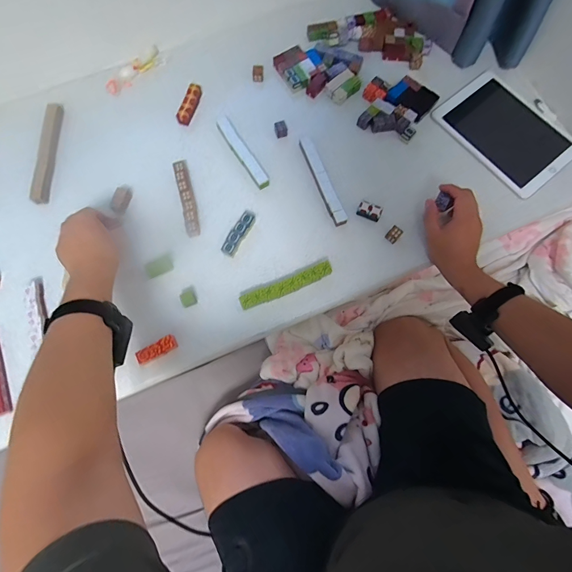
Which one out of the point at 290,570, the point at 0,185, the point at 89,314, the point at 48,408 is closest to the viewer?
the point at 48,408

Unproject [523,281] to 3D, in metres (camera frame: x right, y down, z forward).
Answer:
(0.589, -0.012, 0.828)

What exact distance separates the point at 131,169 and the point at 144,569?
0.621 metres

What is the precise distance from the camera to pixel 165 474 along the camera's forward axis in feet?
2.298

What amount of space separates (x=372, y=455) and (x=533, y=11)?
89.2cm

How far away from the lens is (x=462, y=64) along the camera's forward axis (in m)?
0.721

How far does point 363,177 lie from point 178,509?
30.19 inches

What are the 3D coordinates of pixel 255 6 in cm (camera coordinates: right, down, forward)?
(-6.1, -55.9, 66.8)

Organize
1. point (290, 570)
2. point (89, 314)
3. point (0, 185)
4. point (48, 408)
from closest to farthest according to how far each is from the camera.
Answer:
point (48, 408) → point (89, 314) → point (290, 570) → point (0, 185)

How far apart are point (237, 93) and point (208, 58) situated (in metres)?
0.107

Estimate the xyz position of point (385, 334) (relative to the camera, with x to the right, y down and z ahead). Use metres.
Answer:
(0.211, 0.103, 0.707)

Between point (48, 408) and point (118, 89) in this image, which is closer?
point (48, 408)

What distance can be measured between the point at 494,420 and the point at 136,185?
2.827 ft

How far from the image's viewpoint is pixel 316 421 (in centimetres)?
65.3

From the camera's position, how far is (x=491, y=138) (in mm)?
820

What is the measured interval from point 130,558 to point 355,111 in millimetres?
741

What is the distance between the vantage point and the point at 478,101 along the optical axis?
2.570 feet

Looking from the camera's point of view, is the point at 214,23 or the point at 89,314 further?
the point at 214,23

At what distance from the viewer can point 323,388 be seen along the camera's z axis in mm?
666

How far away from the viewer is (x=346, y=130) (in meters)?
0.659

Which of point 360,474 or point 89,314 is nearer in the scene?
point 89,314

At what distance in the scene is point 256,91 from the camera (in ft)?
2.254

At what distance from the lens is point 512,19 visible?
670mm
